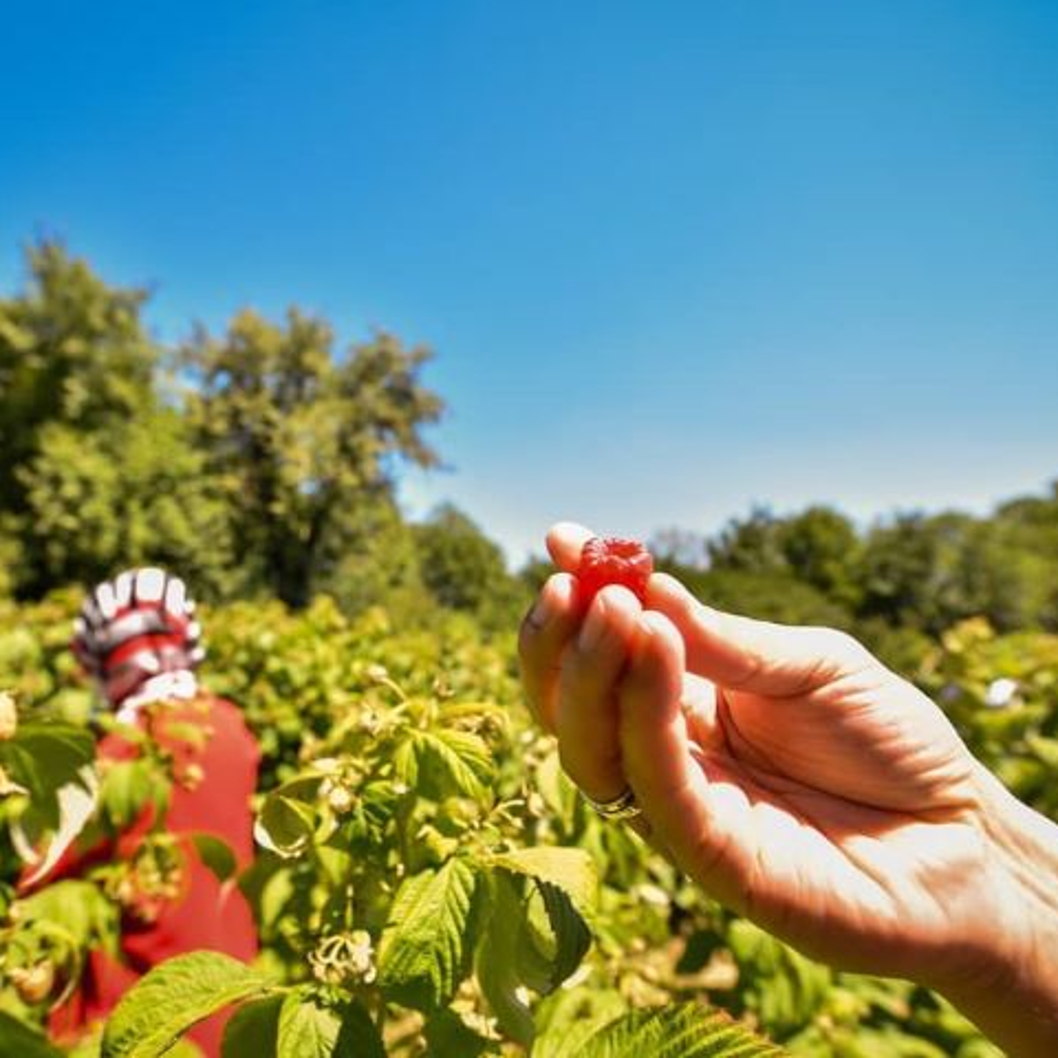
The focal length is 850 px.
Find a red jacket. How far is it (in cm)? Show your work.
Pixel: (203, 893)
Opposite edges: (76, 1039), (221, 699)
Apparent span = sqrt((221 - 76)^2 + (1039 - 699)^2) = 370 px
Real span: about 61.4 cm
Depth = focal length * real span / apparent span = 850 * 61.4 / 370 = 141.1 cm
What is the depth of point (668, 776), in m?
0.791
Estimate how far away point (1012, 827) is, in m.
0.950
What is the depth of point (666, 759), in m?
0.784
